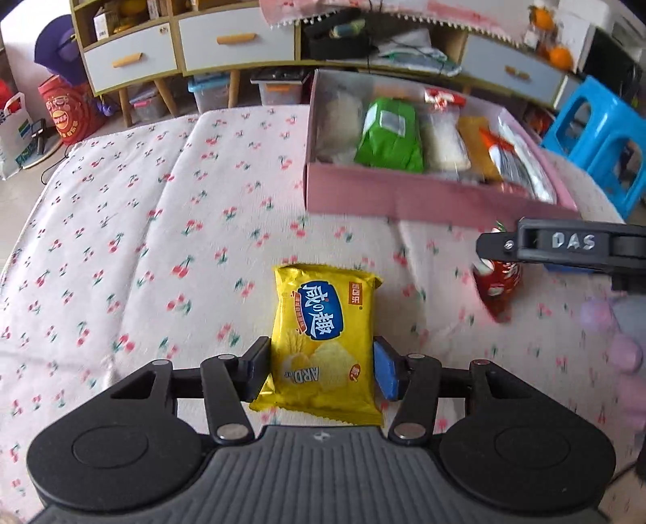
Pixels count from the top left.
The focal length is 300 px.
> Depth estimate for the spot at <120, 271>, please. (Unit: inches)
~7.4 in.
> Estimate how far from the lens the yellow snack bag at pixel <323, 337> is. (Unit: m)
~0.138 m.
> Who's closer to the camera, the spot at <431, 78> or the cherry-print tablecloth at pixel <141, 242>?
The cherry-print tablecloth at pixel <141, 242>.
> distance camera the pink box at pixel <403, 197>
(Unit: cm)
~20.3 cm.
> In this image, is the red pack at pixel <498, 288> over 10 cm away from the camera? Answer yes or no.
Yes.
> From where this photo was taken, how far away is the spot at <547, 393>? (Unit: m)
~0.151 m.
